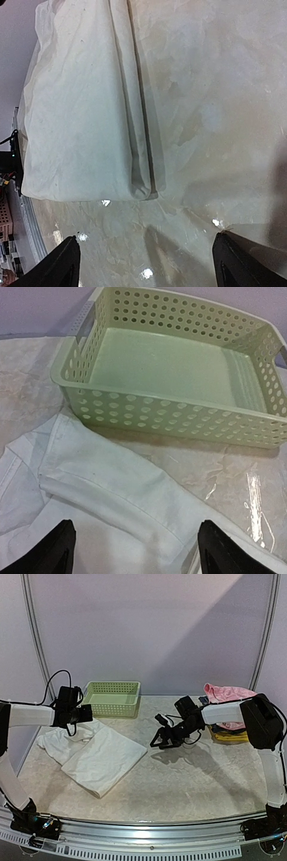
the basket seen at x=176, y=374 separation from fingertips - 237 mm
